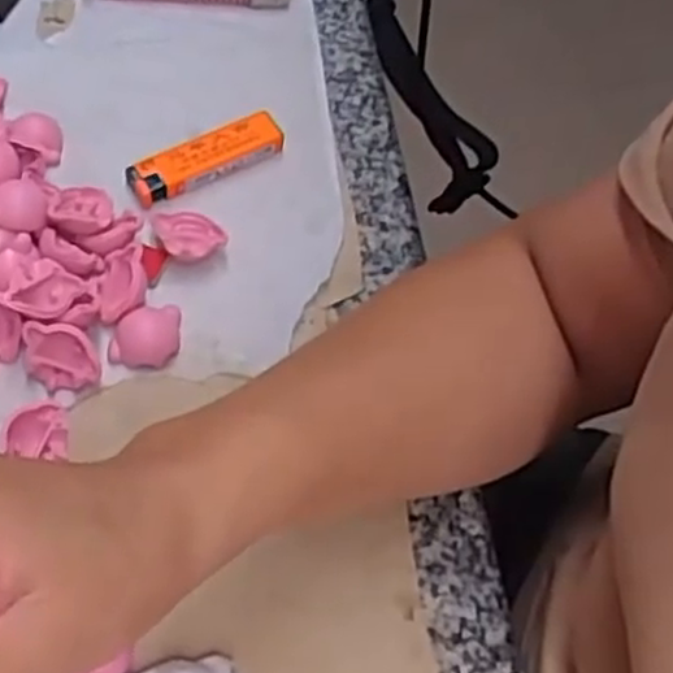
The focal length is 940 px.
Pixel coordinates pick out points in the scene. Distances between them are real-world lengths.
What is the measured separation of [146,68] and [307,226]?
0.451 ft

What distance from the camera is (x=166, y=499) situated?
0.270 m

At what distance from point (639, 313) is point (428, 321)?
2.88 inches

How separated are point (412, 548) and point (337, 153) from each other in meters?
0.200

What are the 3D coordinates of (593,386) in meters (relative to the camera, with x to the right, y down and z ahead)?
(0.098, 0.018, 0.398)

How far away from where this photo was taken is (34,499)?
242mm

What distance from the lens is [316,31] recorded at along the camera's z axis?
0.539 m

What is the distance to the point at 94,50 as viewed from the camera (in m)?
0.501

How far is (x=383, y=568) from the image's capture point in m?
0.393

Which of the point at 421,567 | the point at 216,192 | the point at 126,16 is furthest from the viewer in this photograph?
the point at 126,16

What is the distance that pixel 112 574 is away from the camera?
0.821 feet

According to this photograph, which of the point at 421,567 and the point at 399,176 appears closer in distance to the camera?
the point at 421,567

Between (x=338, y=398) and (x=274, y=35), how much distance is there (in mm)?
277

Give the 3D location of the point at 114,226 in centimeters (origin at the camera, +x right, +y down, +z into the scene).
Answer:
(-10.3, -5.1, 42.3)

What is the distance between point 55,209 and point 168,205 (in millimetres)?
60

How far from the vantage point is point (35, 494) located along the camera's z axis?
0.799ft

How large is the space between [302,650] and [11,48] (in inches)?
13.39

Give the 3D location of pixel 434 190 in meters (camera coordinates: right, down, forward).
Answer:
(0.068, -0.107, 0.694)

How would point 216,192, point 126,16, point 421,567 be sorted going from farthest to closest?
point 126,16 → point 216,192 → point 421,567

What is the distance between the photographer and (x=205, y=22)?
0.517 m

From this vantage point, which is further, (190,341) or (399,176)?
(399,176)

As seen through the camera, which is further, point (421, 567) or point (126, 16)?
point (126, 16)

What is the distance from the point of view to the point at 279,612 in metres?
0.377
